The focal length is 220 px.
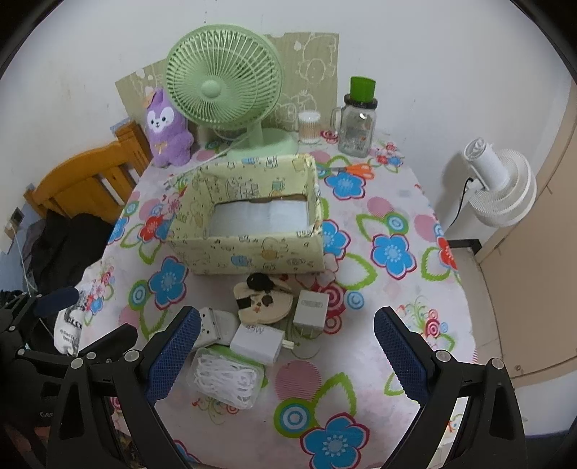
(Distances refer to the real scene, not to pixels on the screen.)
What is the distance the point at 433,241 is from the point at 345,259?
0.175 meters

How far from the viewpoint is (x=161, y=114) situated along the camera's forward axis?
1.350 feet

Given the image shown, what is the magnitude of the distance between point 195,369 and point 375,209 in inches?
15.53

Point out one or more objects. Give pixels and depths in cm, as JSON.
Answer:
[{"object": "paper-covered rectangular box", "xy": [249, 220], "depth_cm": 37.8}]

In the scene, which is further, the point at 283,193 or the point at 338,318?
the point at 283,193

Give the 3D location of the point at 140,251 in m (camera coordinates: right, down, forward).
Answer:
(-0.287, 0.010, 0.367)

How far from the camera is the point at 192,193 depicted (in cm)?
31.4

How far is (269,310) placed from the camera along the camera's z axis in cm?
27.2

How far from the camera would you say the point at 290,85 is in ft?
1.468

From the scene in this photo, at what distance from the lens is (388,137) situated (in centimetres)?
52.6

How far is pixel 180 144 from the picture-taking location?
1.540 feet

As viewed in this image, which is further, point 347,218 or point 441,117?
point 441,117

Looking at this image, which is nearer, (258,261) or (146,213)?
(258,261)

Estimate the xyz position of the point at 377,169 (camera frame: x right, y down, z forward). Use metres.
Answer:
(0.201, -0.172, 0.445)

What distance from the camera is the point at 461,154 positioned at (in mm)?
563

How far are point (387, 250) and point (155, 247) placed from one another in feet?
1.364

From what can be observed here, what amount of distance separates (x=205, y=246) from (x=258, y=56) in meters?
0.285

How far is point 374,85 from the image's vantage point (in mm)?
328
